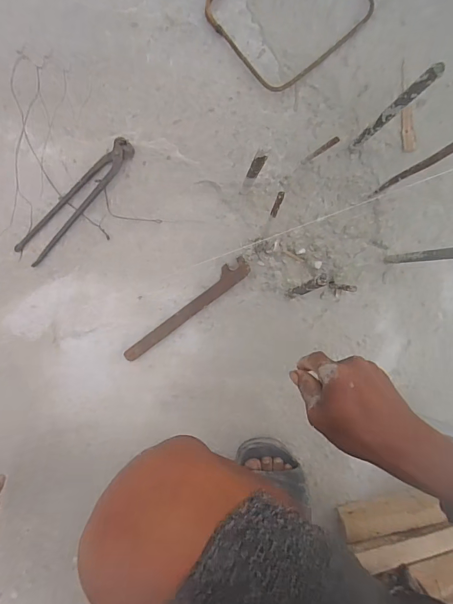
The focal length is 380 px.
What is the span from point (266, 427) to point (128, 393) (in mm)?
242

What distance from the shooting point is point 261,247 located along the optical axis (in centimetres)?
61.2

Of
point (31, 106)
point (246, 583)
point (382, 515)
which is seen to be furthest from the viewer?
point (382, 515)

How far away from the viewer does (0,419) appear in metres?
0.654

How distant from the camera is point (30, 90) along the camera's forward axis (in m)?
0.551

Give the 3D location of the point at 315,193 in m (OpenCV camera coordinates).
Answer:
(0.143, -0.174, 0.614)

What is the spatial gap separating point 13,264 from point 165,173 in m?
0.282

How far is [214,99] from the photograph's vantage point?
603 mm

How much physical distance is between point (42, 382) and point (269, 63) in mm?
636

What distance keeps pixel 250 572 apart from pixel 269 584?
0.81 inches

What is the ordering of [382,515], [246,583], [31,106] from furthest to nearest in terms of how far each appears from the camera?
1. [382,515]
2. [31,106]
3. [246,583]

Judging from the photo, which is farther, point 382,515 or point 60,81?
point 382,515

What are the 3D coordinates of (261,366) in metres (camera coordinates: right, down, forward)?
(0.060, 0.111, 0.651)

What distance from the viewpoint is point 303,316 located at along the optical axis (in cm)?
63.2

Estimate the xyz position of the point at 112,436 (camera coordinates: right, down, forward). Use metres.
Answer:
(-0.193, 0.227, 0.645)

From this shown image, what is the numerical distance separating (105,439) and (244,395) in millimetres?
246

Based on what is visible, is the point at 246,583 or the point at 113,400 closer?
the point at 246,583

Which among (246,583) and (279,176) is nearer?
(246,583)

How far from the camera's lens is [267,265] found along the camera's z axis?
0.617m

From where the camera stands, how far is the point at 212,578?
202 mm

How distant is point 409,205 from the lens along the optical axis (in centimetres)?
61.4

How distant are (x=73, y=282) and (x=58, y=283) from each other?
2.4 cm

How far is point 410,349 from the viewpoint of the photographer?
2.135 ft
